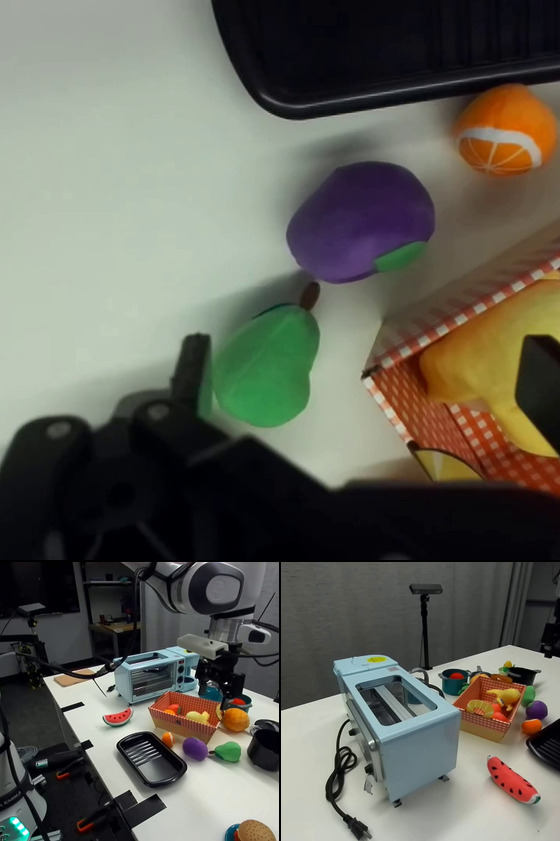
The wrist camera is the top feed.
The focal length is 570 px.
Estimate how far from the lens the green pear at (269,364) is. 337 mm.
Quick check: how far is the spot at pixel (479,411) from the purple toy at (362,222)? 177 mm.
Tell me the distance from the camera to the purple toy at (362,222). 316 mm.
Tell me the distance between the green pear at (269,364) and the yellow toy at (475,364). 114 mm.
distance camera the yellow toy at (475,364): 314 mm.
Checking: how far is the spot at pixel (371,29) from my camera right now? 345 mm.
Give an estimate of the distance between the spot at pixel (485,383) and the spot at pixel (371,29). 216 mm.
